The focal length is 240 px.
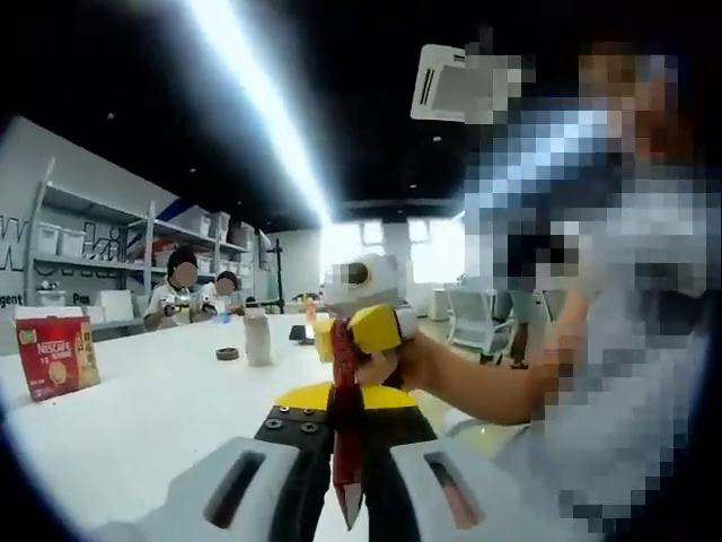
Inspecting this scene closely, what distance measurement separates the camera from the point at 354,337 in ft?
0.400

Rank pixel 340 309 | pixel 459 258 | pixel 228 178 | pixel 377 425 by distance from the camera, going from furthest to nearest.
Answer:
pixel 459 258
pixel 228 178
pixel 340 309
pixel 377 425

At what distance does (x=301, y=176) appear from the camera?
3055mm

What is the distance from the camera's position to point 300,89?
62.56 inches

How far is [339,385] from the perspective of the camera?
99mm

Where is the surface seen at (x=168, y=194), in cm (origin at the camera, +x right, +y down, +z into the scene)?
(-287.0, -124.3, 272.9)

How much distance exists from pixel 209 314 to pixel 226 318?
9.85 inches

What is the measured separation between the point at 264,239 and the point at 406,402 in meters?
2.286

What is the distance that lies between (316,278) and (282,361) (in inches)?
169.67

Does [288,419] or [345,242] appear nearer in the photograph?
[288,419]

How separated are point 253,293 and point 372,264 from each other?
499.2 centimetres

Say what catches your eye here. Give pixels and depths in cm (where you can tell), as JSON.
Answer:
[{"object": "white tabletop", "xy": [135, 418]}, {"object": "red coffee pouch", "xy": [344, 435], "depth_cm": 8.9}]

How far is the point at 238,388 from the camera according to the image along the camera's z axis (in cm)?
44.3

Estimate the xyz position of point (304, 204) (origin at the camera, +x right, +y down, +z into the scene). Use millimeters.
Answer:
(-922, -1314, 4307)

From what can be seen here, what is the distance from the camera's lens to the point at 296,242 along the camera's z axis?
5.061 metres

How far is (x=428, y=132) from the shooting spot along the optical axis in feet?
7.481

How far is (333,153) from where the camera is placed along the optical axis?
106.13 inches

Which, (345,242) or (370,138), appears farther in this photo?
(345,242)
